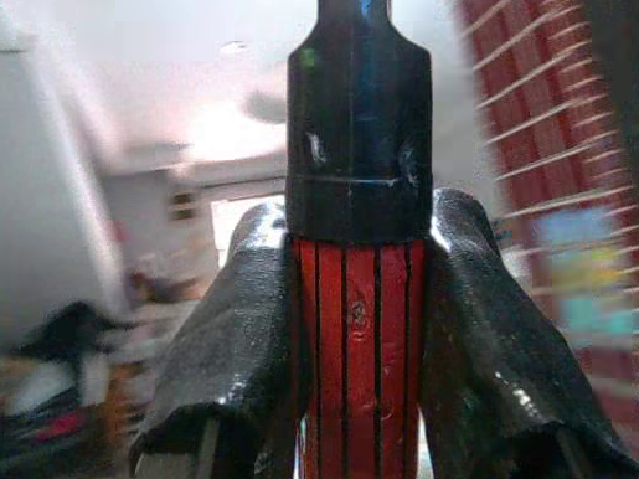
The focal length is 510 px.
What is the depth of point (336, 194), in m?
0.070
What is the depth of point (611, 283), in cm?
57.1
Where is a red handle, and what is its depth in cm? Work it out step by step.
Location: (361, 292)
Edges: (314, 368), (418, 368)
Apparent span = 418 - 314 = 104 px
Real span ≈ 1.6 cm
Depth = focal length × real span / apparent span = 510 × 1.6 / 104 = 7.8 cm
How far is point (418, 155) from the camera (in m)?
0.071
